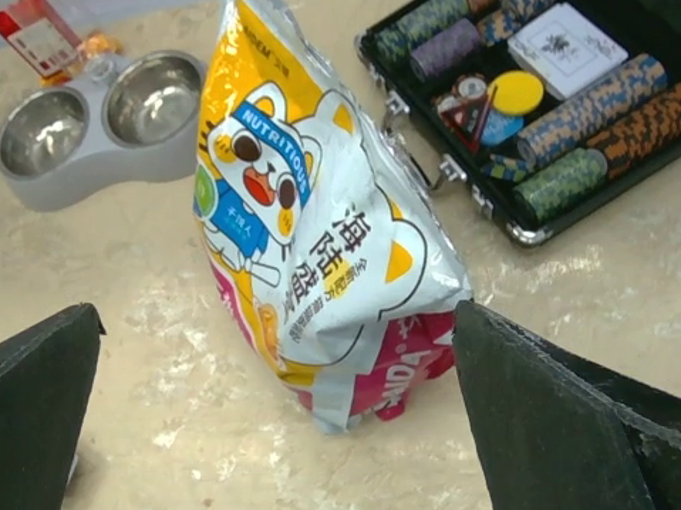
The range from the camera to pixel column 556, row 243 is 57.9 cm.
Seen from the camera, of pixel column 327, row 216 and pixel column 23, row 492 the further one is pixel column 327, row 216.
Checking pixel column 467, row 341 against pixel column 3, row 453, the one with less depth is pixel column 3, row 453.
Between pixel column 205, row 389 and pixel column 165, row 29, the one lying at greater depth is pixel column 165, row 29.
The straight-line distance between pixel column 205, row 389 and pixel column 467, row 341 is 50.1 cm.
